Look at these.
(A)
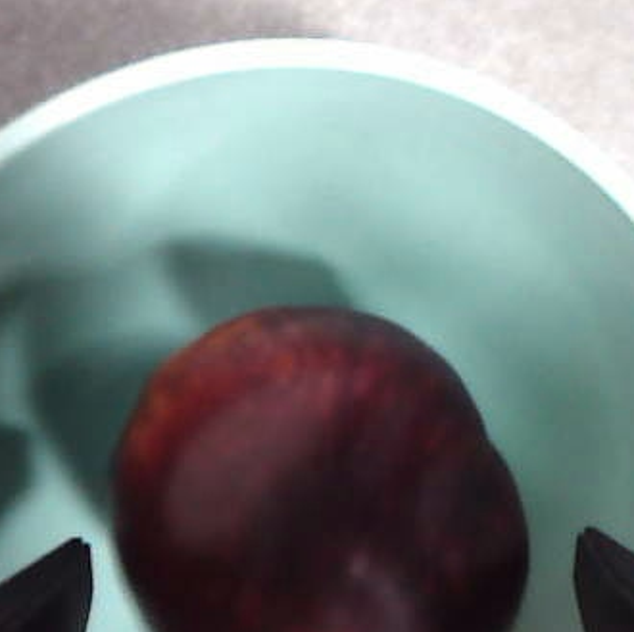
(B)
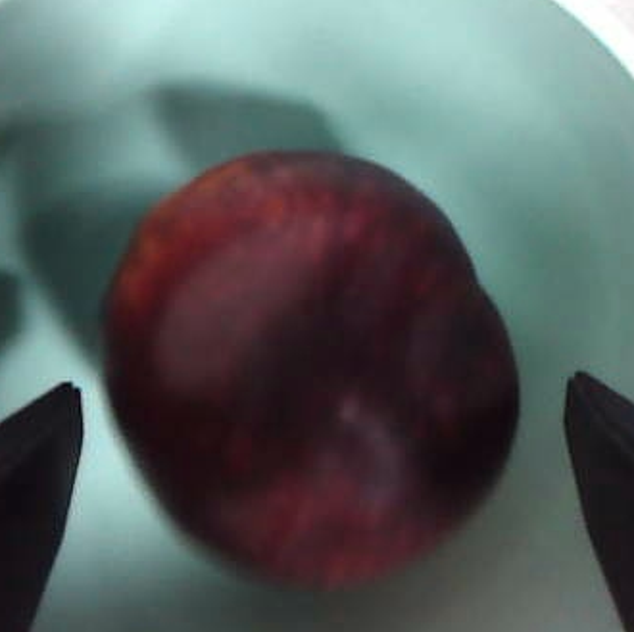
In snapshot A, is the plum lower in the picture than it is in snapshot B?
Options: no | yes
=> yes
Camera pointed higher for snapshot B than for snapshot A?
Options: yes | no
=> no
